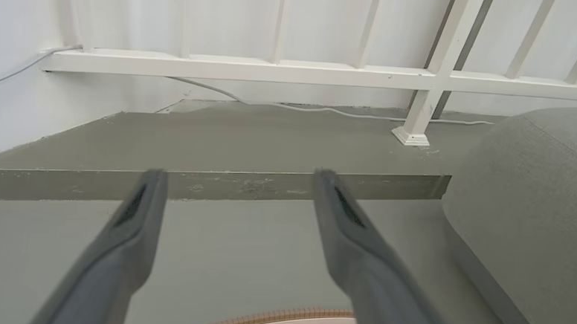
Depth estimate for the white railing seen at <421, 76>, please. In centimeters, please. approximately 87.7 cm
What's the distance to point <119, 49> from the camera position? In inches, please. approximately 30.6 in
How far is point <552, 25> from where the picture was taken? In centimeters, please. approximately 96.8 cm
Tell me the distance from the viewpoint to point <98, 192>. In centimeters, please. approximately 69.1 cm
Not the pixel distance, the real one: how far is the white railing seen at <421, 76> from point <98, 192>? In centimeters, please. approximately 74.7 cm
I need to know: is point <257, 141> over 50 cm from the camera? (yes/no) yes
